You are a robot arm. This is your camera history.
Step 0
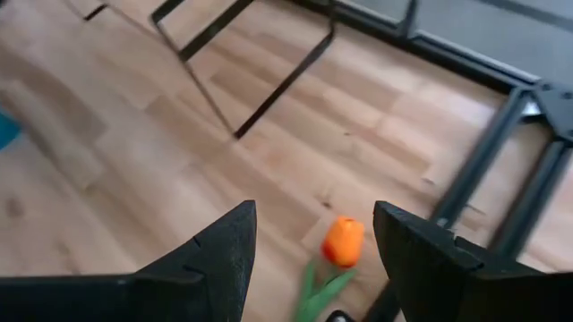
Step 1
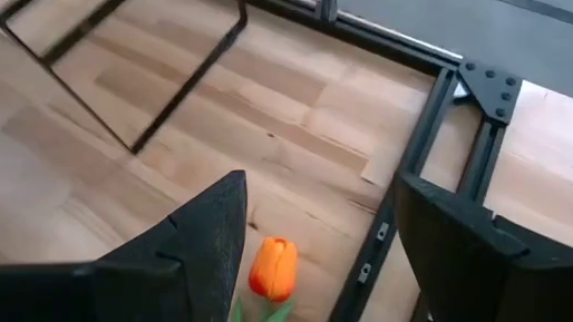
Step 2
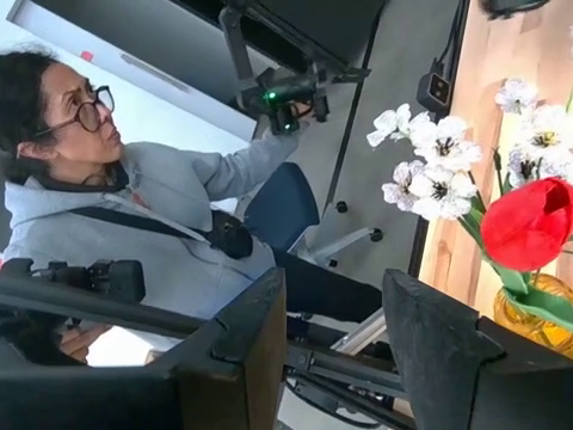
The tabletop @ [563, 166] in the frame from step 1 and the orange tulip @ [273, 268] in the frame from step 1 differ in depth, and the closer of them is the orange tulip.
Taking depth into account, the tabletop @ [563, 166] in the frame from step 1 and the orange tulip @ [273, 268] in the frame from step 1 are 11 in apart.
